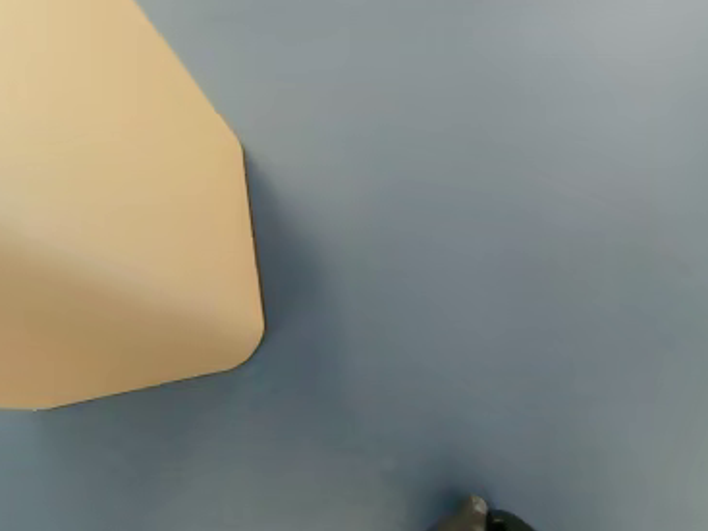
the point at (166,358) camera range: 145 mm.
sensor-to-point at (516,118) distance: 163 mm.
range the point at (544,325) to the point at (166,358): 65 mm.
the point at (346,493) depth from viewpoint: 151 mm.
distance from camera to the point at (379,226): 164 mm.
